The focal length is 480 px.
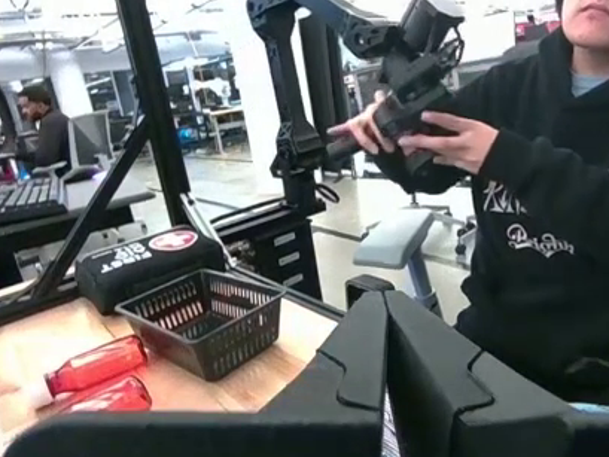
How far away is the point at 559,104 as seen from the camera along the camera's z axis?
22.49 inches

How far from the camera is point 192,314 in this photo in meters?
0.590

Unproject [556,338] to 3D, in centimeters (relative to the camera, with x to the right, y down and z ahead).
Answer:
(31.2, 13.7, 57.4)

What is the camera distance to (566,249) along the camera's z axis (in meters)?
0.550

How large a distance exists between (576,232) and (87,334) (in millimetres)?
581

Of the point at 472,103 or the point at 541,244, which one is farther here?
the point at 472,103

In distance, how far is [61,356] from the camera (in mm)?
563

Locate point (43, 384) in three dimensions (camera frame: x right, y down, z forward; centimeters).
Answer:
(-26.0, 15.7, 50.3)

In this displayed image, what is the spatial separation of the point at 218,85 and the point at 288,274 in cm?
350.4

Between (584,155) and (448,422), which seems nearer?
(448,422)

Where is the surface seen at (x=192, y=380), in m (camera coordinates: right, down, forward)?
(-0.104, 0.142, 0.461)

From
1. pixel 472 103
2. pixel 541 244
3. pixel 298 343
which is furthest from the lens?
pixel 472 103

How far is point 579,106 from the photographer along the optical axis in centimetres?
54.7

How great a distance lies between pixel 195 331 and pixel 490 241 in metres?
0.395

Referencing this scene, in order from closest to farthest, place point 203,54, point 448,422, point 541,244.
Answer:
point 448,422 < point 541,244 < point 203,54

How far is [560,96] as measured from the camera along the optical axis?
22.52 inches

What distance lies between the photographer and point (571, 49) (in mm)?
575

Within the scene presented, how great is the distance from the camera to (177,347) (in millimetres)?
468

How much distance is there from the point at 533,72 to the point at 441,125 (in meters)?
0.199

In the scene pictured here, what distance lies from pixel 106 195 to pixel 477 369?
0.761 m

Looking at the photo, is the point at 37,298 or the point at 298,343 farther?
the point at 37,298

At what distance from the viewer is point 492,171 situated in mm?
521

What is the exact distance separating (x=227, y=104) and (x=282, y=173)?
342.9cm
